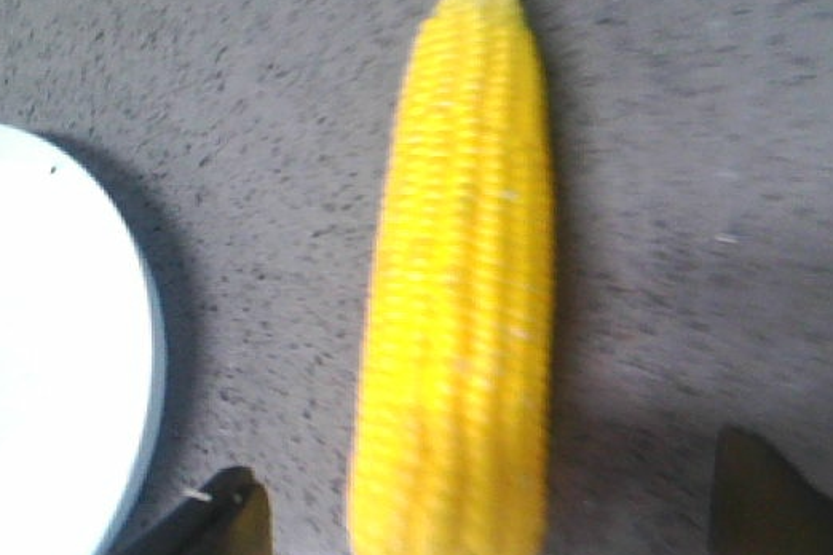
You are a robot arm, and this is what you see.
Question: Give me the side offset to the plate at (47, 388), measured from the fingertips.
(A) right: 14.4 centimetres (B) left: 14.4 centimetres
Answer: (B) left: 14.4 centimetres

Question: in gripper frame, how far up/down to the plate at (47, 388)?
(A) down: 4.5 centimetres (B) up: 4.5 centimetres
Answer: (A) down: 4.5 centimetres

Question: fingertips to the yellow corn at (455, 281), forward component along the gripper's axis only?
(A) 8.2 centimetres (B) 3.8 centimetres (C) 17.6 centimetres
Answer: (A) 8.2 centimetres

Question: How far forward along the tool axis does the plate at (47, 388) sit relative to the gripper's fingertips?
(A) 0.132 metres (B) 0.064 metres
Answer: (A) 0.132 metres

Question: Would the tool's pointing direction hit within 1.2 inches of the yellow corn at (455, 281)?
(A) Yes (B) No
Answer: (A) Yes

